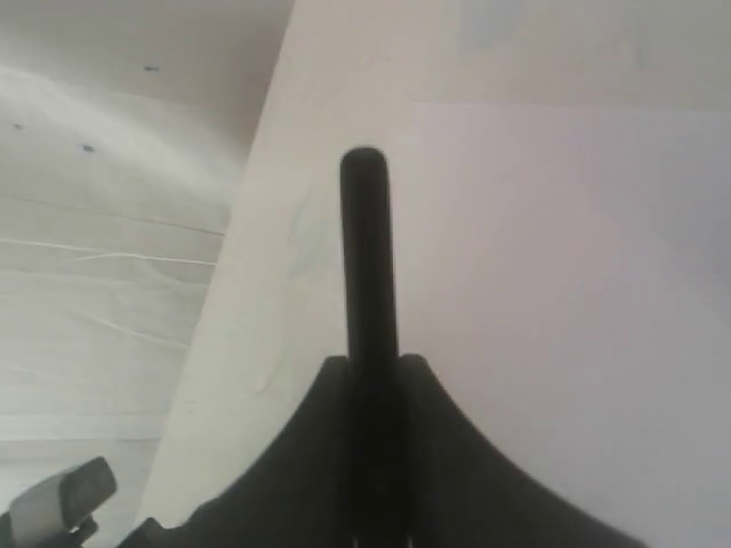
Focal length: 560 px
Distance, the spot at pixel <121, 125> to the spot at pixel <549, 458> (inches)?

About 22.3 inches, straight-line.

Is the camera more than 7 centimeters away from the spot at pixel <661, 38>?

yes

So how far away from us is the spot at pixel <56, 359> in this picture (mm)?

It's 788 millimeters away.

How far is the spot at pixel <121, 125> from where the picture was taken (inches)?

Somewhere near 23.8 inches.

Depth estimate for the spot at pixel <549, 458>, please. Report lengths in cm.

Approximately 18.1 centimeters.

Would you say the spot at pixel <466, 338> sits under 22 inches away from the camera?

yes

